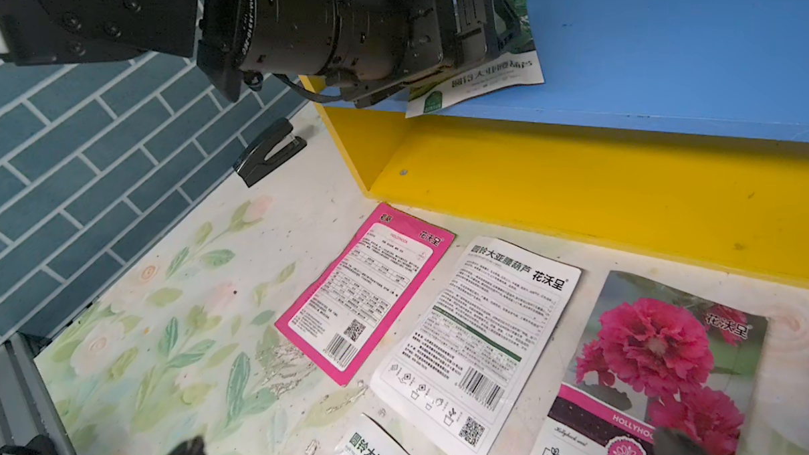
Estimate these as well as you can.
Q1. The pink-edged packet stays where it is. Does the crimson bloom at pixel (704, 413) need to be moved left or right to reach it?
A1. left

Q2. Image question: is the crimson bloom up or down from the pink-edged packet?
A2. down

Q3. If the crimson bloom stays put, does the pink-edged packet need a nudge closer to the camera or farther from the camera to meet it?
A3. closer

